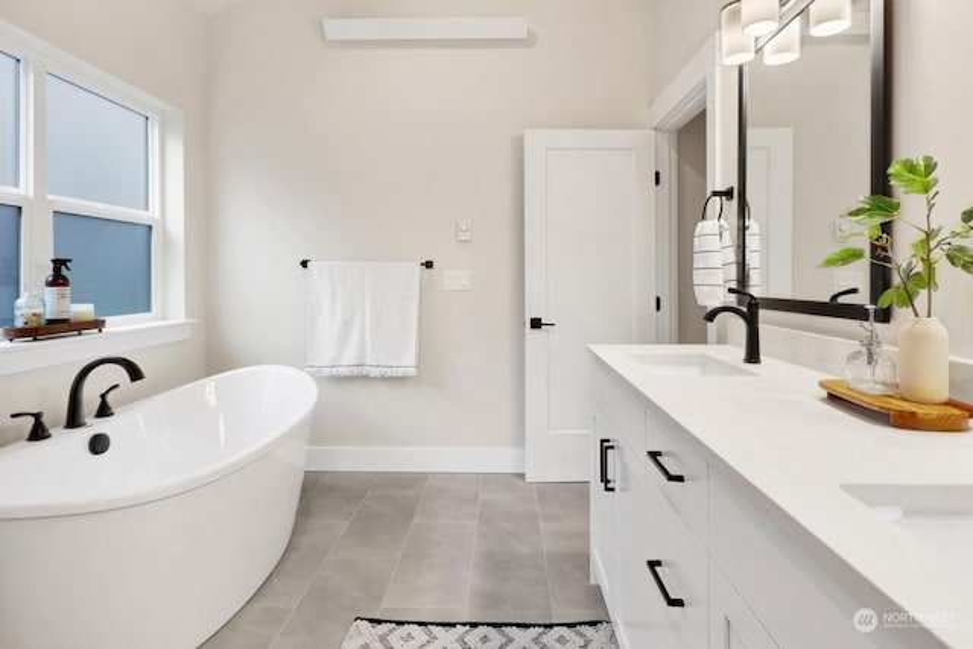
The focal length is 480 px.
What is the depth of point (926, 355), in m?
0.934
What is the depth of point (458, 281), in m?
2.973
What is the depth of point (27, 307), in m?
1.856
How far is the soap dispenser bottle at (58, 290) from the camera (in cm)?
194.3
